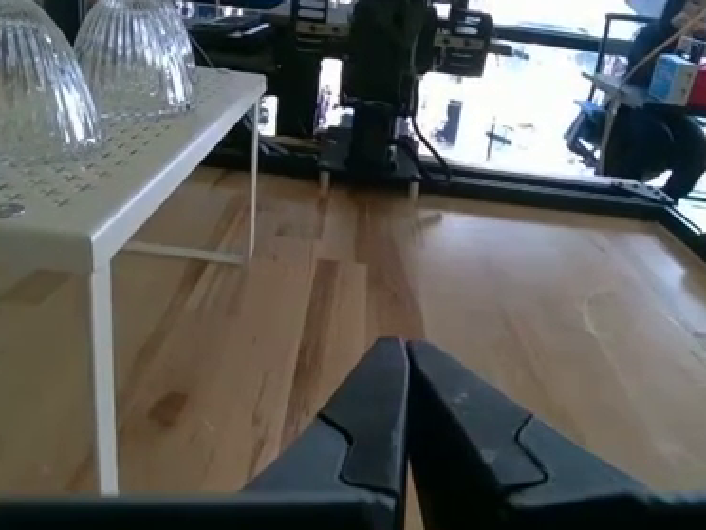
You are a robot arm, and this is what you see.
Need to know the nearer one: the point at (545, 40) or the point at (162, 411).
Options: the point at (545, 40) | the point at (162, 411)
the point at (162, 411)
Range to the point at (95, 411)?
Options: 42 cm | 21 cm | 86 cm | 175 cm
21 cm
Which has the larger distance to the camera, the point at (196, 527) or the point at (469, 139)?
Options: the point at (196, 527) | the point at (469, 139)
the point at (469, 139)
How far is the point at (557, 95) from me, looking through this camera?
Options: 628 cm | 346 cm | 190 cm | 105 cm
346 cm
